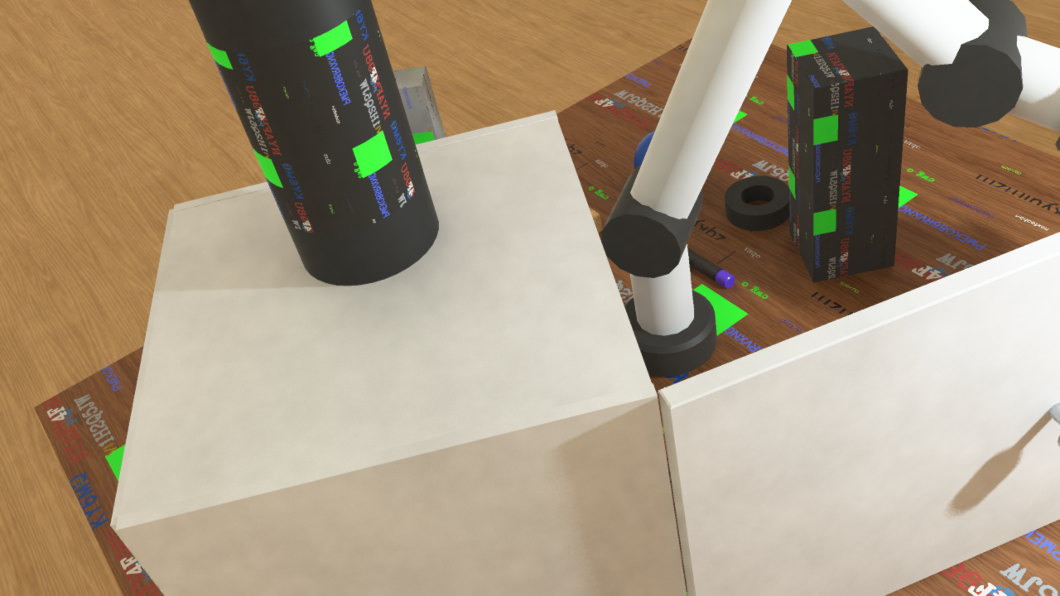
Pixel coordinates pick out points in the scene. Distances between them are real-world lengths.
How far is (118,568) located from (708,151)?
0.56 meters

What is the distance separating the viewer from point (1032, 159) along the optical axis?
0.98 m

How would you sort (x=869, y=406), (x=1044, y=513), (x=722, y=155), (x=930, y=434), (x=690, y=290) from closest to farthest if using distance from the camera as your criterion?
(x=869, y=406)
(x=930, y=434)
(x=1044, y=513)
(x=690, y=290)
(x=722, y=155)

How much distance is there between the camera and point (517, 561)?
22.21 inches

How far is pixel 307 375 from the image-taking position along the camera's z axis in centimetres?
55.2

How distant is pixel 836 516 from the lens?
59.7 cm

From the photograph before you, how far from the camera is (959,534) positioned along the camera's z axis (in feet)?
2.17

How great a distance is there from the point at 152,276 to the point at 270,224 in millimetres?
1740

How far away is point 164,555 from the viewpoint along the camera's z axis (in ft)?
1.68

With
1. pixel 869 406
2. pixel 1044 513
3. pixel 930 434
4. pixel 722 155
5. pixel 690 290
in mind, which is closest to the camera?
pixel 869 406

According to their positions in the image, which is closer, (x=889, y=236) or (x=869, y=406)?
(x=869, y=406)

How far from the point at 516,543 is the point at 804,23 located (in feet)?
7.50

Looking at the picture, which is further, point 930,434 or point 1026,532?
point 1026,532

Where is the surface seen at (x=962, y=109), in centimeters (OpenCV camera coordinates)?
(28.7, -12.5, 67.6)

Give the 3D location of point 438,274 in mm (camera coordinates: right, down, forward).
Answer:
(-53, -14, 596)

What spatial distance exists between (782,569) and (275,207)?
398mm

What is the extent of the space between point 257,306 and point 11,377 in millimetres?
1757

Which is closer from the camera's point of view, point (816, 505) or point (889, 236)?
point (816, 505)

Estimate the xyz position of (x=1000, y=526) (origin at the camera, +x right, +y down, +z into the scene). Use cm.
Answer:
(31.0, 15.0, 67.2)

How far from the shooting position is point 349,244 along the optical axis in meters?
0.58

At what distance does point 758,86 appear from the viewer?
3.817ft

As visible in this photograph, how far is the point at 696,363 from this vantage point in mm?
852

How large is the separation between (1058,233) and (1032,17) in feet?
7.12
